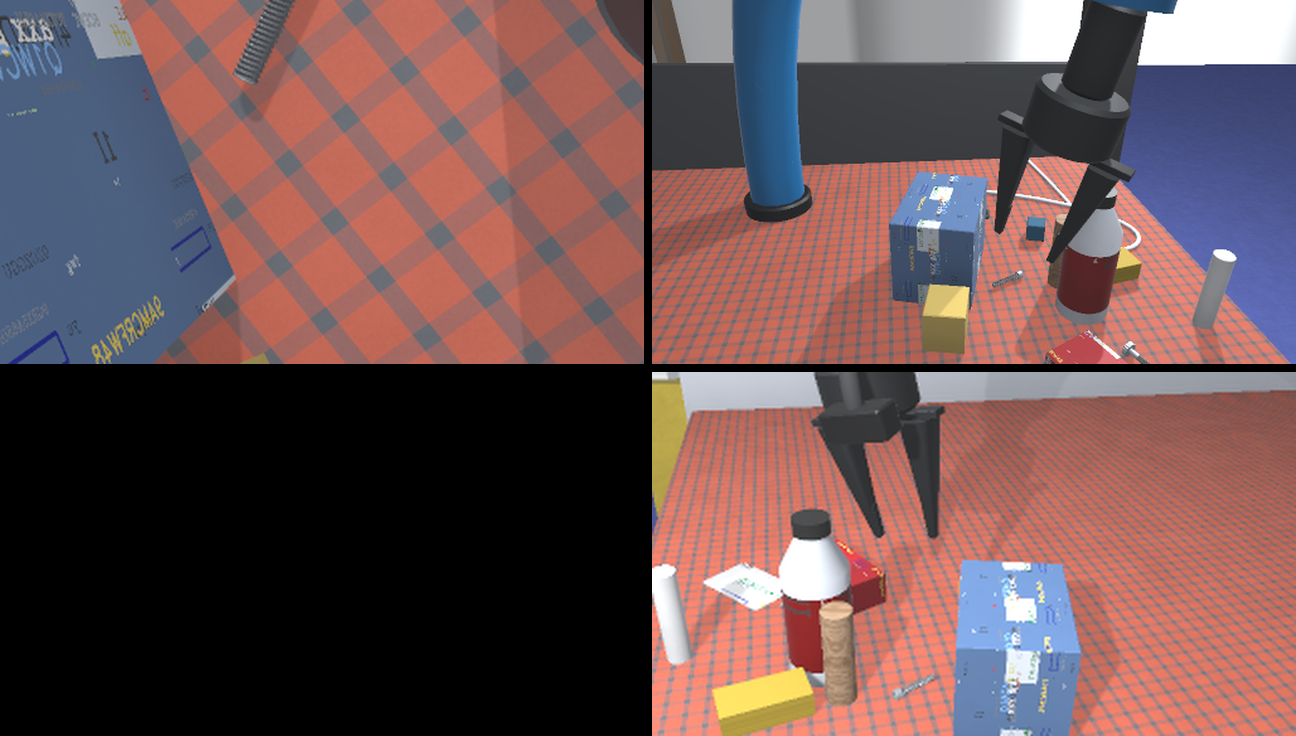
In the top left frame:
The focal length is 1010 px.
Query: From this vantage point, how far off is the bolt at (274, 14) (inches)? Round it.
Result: 8 in
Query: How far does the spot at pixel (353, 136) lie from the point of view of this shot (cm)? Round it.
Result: 21 cm
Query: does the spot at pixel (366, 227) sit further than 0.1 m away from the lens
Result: yep
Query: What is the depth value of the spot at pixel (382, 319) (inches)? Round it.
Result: 9 in
